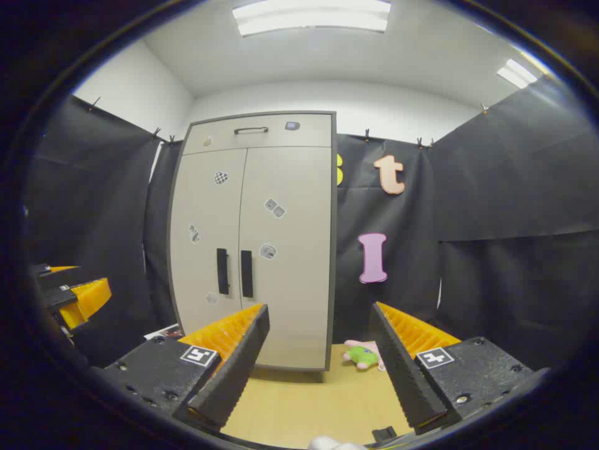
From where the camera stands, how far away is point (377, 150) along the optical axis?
3.765 feet

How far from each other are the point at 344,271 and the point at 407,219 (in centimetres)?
52.1

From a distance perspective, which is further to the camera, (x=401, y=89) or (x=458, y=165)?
(x=401, y=89)

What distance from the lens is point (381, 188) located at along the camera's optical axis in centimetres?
109.4

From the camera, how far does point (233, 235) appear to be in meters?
0.542

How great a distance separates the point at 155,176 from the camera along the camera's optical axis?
100.3cm

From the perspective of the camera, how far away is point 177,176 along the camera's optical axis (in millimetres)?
555

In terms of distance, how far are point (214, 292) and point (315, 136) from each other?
61.6cm

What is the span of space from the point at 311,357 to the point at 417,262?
2.856 ft

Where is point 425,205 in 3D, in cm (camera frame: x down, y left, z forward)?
(-14.4, -77.3, 105.5)

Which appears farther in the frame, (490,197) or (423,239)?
(423,239)

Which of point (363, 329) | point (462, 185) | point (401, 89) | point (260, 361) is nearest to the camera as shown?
point (260, 361)

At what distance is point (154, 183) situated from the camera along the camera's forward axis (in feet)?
3.274

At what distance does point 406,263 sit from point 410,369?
44.83 inches

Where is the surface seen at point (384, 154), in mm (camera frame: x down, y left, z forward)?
(-518, -531, 1133)

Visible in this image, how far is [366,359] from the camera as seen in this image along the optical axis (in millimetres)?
608

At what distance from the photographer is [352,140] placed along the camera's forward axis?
116.4 cm

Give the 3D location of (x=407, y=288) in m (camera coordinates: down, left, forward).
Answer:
(0.427, -0.630, 1.008)

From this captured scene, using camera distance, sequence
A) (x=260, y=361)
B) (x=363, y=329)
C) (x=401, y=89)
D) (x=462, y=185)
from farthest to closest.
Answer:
1. (x=401, y=89)
2. (x=363, y=329)
3. (x=462, y=185)
4. (x=260, y=361)

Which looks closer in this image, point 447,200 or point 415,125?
point 447,200

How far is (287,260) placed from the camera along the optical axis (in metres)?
0.522

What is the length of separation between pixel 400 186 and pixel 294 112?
0.817 metres

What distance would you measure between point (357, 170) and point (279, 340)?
1059mm
